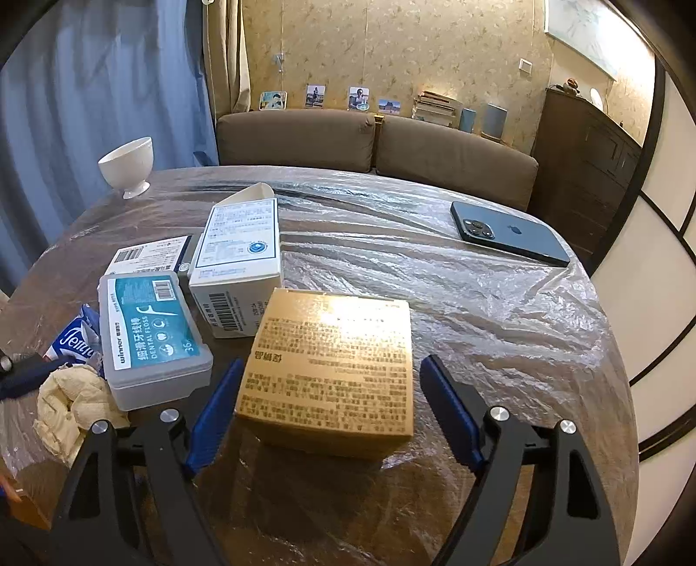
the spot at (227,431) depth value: 0.108 m
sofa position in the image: (370,139)
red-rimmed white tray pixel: not in frame
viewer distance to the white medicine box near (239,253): 0.124 m
